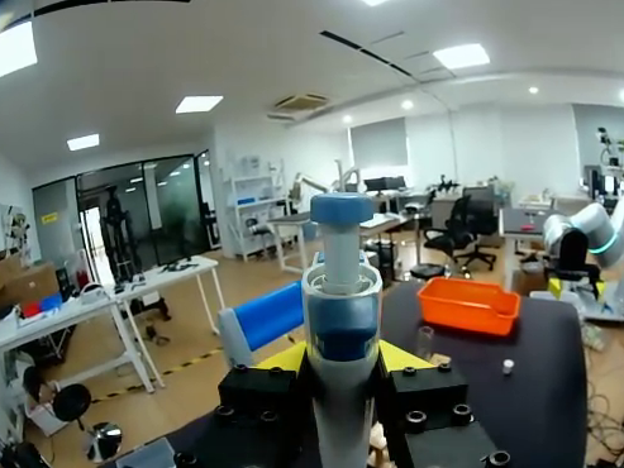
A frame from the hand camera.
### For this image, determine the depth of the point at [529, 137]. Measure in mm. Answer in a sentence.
From where the picture was taken, the point at [529, 137] is about 3445 millimeters away.

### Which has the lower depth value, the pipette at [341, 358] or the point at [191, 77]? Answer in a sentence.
Of the pipette at [341, 358] and the point at [191, 77], the camera is closer to the pipette at [341, 358].

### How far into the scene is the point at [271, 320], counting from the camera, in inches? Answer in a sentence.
The estimated depth of the point at [271, 320] from the camera is 16 inches.

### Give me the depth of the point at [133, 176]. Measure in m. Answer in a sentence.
The camera sees the point at [133, 176] at a depth of 4.66 meters.

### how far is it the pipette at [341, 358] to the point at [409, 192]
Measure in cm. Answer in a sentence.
distance from the pipette at [341, 358] to the point at [409, 192] is roughly 565 centimeters

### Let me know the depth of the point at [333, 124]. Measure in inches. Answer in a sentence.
Along the camera's viewing axis, the point at [333, 124] is 231 inches out.

